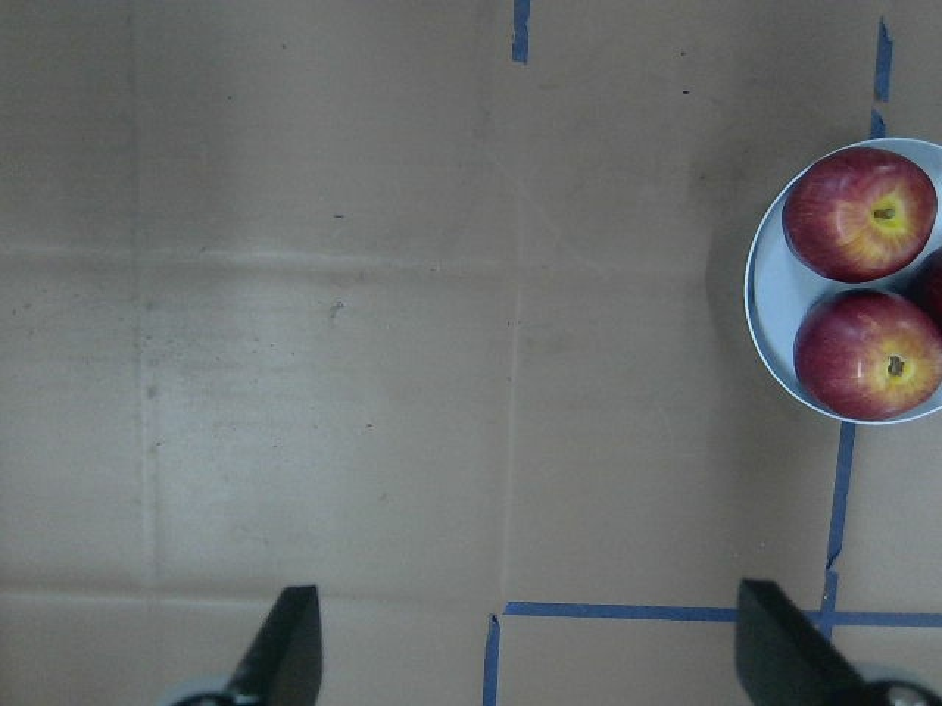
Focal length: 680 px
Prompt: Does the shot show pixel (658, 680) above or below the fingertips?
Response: below

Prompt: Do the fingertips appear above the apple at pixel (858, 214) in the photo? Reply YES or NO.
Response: NO

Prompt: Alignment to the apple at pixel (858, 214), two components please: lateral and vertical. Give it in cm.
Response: 20 right, 11 up

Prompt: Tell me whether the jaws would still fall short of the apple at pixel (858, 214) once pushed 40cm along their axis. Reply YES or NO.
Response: NO

